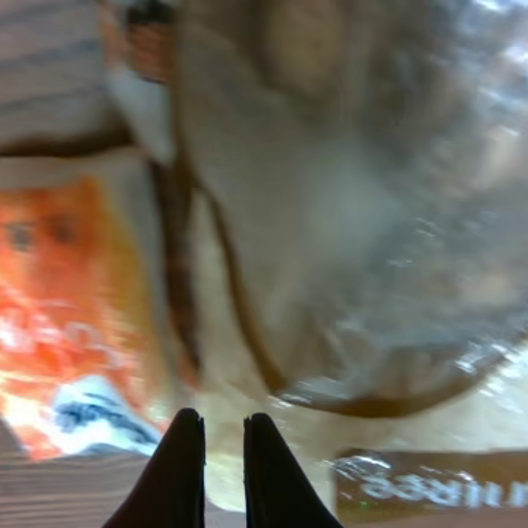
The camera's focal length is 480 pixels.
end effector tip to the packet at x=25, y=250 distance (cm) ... 5.5
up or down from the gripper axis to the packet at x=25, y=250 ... up
